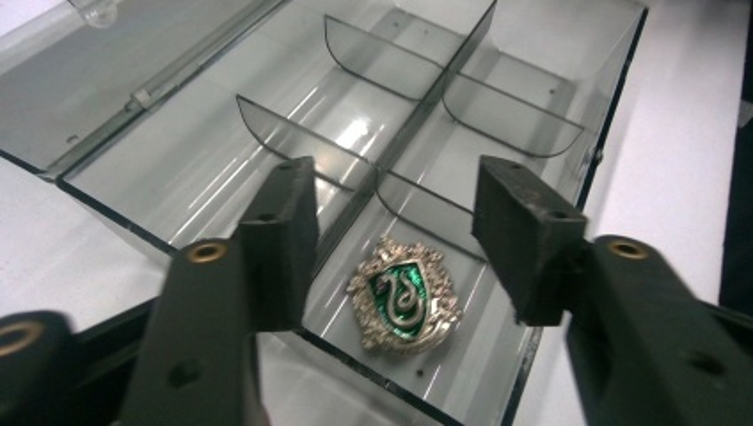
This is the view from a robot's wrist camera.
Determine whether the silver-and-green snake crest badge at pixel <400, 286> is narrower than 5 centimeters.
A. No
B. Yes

B.

